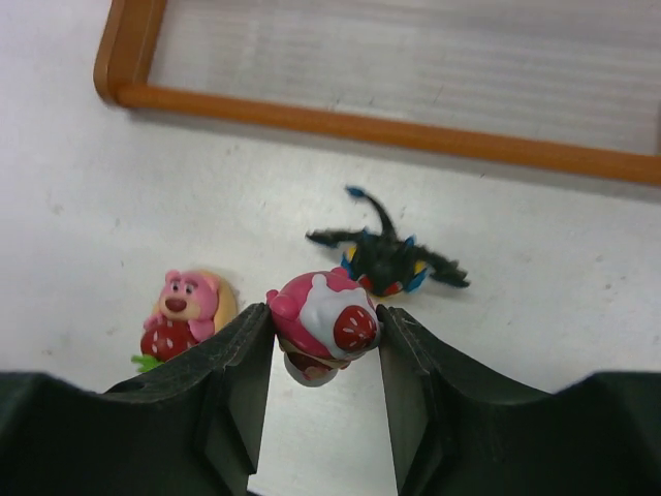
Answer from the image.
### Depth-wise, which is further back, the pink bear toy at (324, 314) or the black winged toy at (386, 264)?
black winged toy

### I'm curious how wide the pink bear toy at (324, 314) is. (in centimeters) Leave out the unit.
3.3

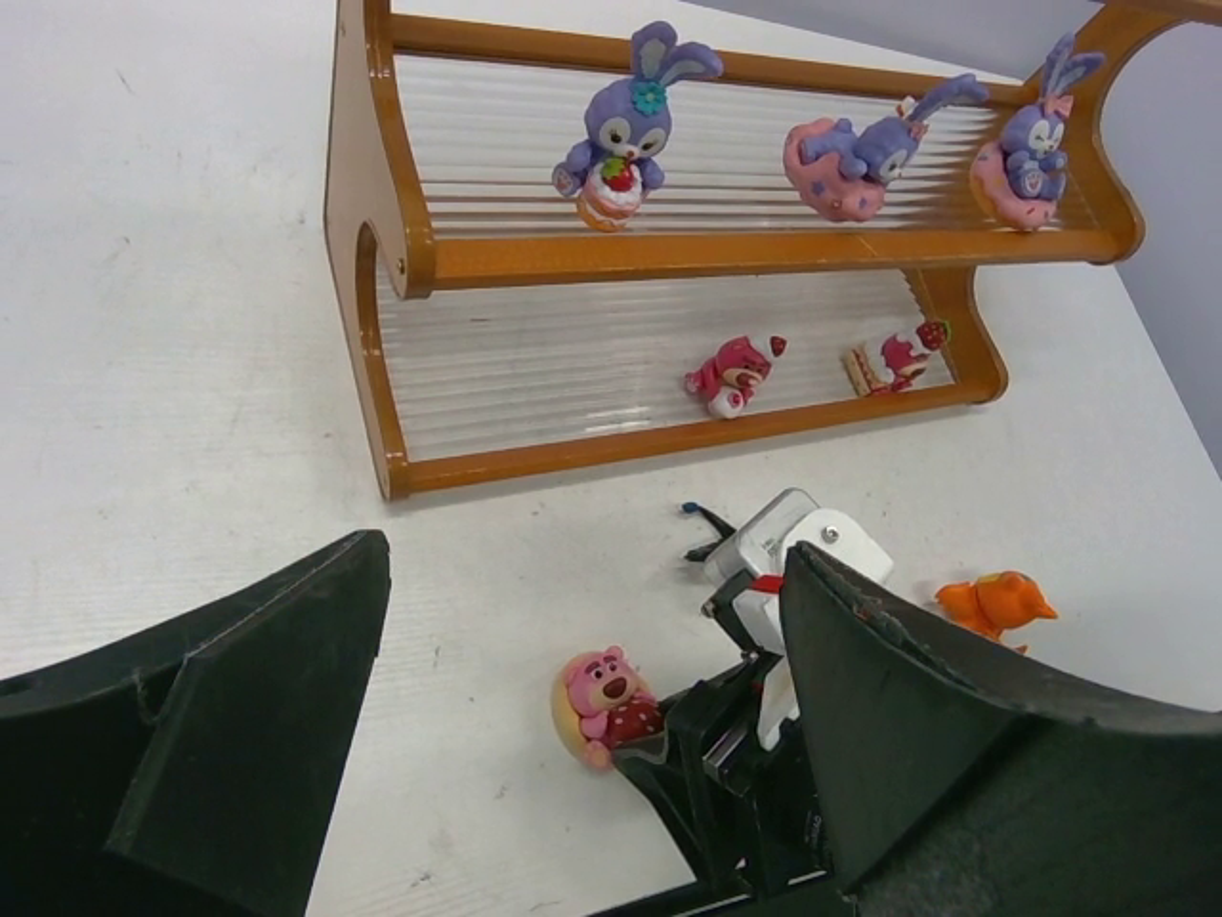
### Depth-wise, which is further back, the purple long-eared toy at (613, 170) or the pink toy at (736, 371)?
pink toy

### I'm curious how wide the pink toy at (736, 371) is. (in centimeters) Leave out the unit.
3.3

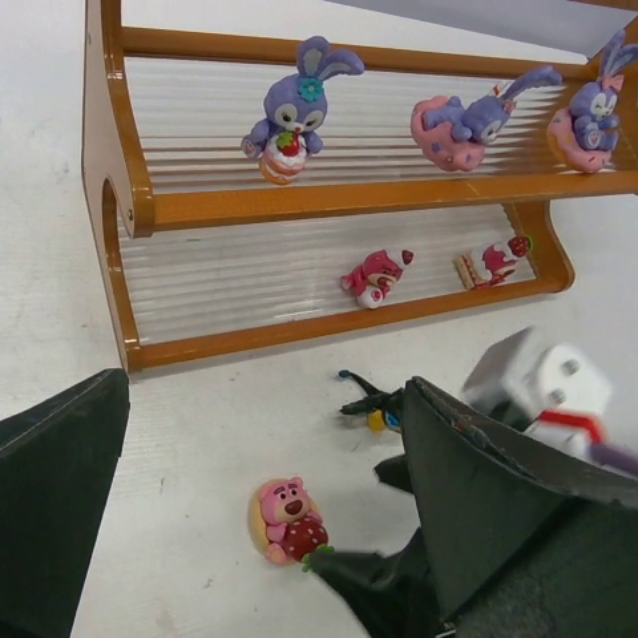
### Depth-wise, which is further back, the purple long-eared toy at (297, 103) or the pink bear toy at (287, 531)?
pink bear toy

